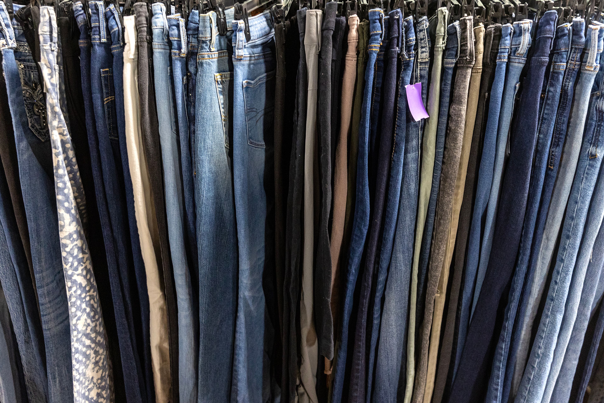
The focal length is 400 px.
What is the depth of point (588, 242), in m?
0.810
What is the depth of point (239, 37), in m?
0.765
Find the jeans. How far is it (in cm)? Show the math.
Position in the image: (75, 238)
Opposite edges: (45, 6), (102, 402)
Span in pixels = √((102 − 45)² + (402 − 6)²) = 400 px
True span ≈ 82.2 cm
Distance from the camera = focal length × true span ÷ span in pixels = 400 × 82.2 ÷ 400 = 82.2 cm
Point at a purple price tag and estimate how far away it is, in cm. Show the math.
Position in the image: (415, 101)
Opposite edges: (411, 84), (420, 119)
Span in pixels = √((420 − 411)² + (119 − 84)²) = 36 px
True span ≈ 6.9 cm
Distance from the camera = focal length × true span ÷ span in pixels = 400 × 6.9 ÷ 36 = 76.7 cm
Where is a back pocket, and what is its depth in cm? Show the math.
Position in the image: (34, 100)
Opposite edges: (26, 63), (42, 141)
Span in pixels = √((42 − 26)² + (141 − 63)²) = 80 px
True span ≈ 15.7 cm
Distance from the camera = focal length × true span ÷ span in pixels = 400 × 15.7 ÷ 80 = 78.5 cm
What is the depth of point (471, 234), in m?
0.852
